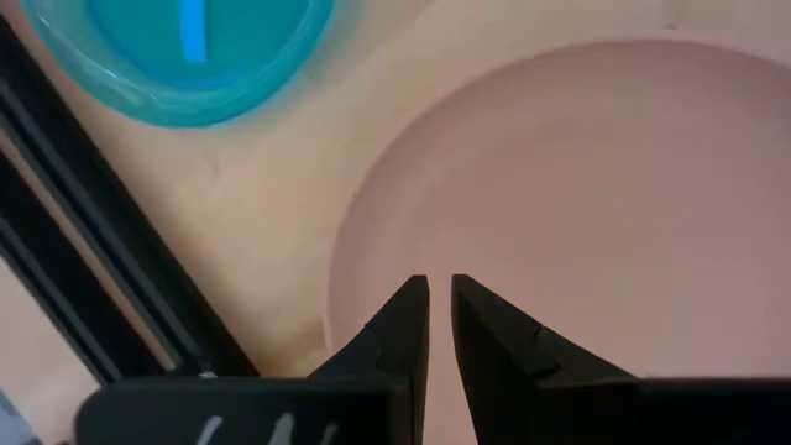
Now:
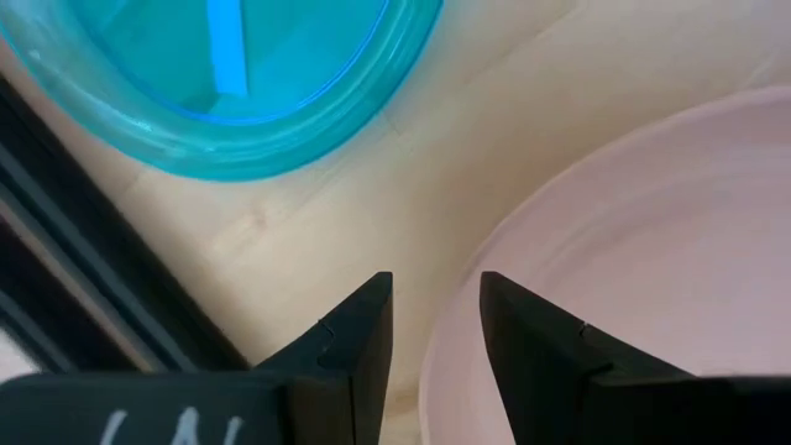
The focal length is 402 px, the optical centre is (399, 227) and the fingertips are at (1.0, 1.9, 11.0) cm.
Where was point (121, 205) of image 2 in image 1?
[109, 156]
